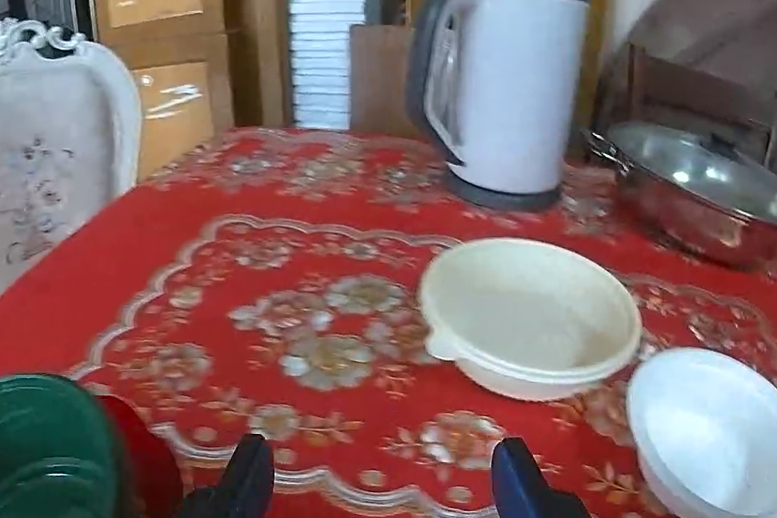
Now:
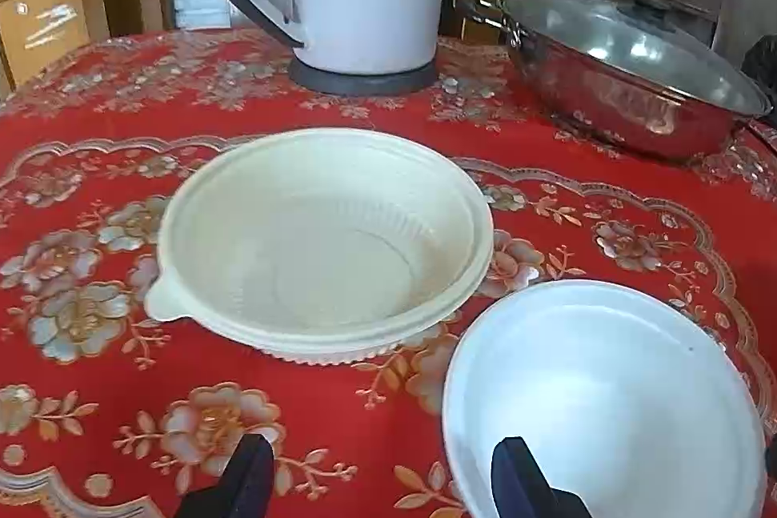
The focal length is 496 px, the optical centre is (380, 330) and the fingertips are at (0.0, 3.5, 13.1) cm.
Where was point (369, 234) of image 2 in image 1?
[546, 315]
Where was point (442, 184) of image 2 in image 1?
[599, 285]
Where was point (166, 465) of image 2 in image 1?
[429, 463]
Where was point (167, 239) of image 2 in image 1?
[435, 308]
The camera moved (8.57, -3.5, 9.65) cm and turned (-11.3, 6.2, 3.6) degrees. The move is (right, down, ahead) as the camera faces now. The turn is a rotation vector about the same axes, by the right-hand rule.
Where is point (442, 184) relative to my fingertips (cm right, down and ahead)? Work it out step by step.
Same point in image 1: (599, 285)
Lens distortion: too large to triangulate
Estimated depth: about 23.3 cm
Right of the camera: about 3.0 cm
Down from the camera: about -7.1 cm
Offset = (right, down, depth) - fingertips = (3.0, -7.1, 23.3) - (0.0, 3.5, 13.1) = (3.0, -10.6, 10.2) cm
Is that point where the fingertips would close? no
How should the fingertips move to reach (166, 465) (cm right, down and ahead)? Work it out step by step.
Same point in image 1: (429, 463)
Lens distortion: too large to triangulate
Estimated depth: about 18.1 cm
Right of the camera: about -8.6 cm
Down from the camera: about 5.4 cm
Offset = (right, down, depth) - fingertips = (-8.6, 5.4, 18.1) - (0.0, 3.5, 13.1) = (-8.6, 1.9, 5.0) cm
Is that point where the fingertips would close? no
